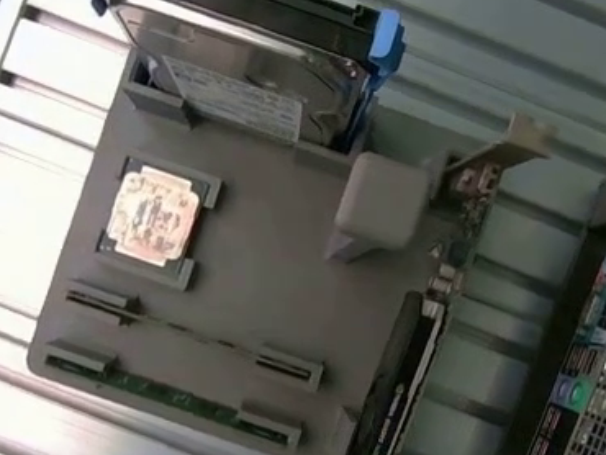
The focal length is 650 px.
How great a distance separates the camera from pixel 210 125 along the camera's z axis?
368mm

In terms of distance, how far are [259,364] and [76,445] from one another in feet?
0.402

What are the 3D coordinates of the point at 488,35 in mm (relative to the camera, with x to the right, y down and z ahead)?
(108, -111, 389)

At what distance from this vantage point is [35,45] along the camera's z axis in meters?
0.380

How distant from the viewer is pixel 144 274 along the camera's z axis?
34.8 centimetres

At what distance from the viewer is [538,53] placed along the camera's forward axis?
389 millimetres

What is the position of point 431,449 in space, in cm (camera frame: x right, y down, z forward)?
(7.5, 12.9, 36.3)

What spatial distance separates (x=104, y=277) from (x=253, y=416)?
0.372ft

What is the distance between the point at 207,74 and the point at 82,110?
13.3 cm

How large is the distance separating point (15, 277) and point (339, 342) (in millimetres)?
190

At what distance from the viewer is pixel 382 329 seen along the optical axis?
1.176 feet

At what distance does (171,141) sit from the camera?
366mm

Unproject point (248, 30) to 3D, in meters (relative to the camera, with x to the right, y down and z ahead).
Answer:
(-0.019, -0.066, 0.226)

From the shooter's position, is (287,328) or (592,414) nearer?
(592,414)

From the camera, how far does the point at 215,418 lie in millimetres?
334

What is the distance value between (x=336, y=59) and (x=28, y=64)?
23.1cm

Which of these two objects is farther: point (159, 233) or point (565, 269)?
point (565, 269)

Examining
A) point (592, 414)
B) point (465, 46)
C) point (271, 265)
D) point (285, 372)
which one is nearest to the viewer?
point (592, 414)

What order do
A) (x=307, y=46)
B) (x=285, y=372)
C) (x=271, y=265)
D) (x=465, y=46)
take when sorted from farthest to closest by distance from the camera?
(x=465, y=46) > (x=271, y=265) > (x=285, y=372) > (x=307, y=46)

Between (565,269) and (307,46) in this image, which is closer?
(307,46)

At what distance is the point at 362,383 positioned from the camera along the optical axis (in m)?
0.354

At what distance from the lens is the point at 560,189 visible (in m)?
0.380

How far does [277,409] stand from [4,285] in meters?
0.173
